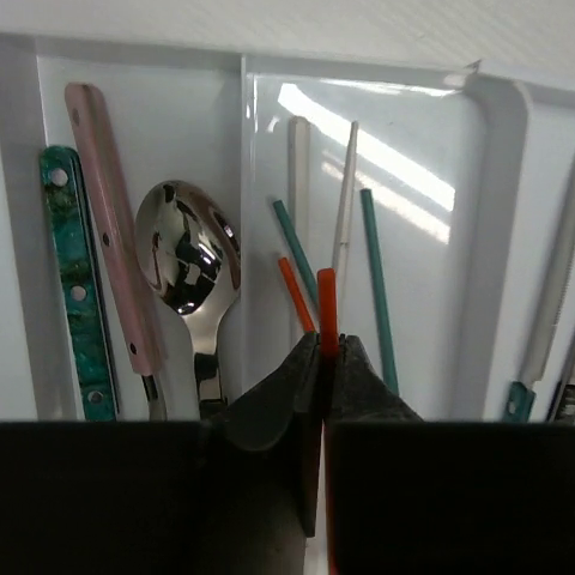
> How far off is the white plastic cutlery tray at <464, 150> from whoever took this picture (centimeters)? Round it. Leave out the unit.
20
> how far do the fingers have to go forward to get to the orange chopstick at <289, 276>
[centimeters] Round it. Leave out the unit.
5
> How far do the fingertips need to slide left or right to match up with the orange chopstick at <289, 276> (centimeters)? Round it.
left 2
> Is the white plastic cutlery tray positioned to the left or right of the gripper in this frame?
right
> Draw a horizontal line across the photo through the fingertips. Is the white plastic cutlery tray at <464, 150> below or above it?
above
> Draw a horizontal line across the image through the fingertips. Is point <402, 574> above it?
no
